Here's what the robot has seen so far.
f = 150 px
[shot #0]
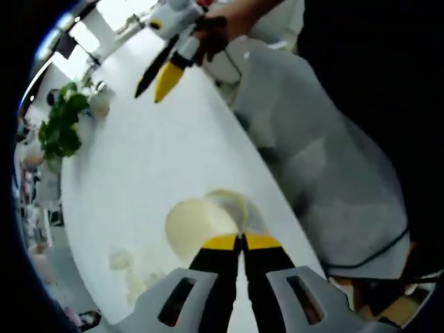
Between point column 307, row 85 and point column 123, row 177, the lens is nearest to point column 307, row 85.
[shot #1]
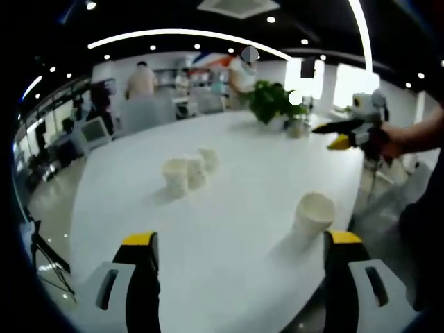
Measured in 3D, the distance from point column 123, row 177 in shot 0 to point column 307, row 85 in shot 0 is 46 cm.
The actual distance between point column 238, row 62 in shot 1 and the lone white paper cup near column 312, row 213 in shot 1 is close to 167 cm.
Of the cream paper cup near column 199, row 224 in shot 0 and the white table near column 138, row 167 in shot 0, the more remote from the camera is the white table.
